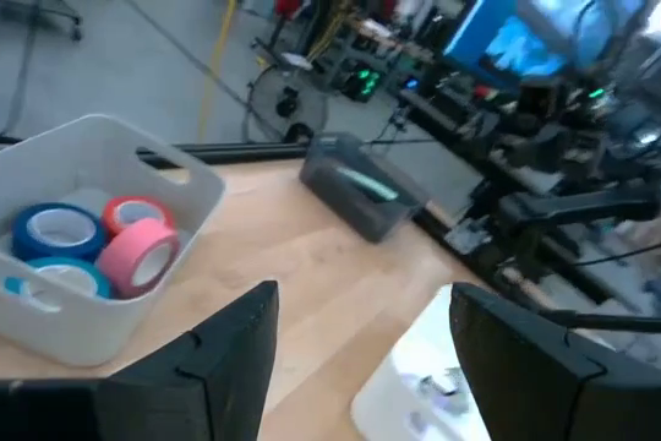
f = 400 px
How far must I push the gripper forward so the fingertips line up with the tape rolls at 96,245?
0.196 meters.
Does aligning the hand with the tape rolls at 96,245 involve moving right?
No.
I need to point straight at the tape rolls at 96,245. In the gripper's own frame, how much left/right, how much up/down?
Left 0.196 meters, then down 0.069 meters.
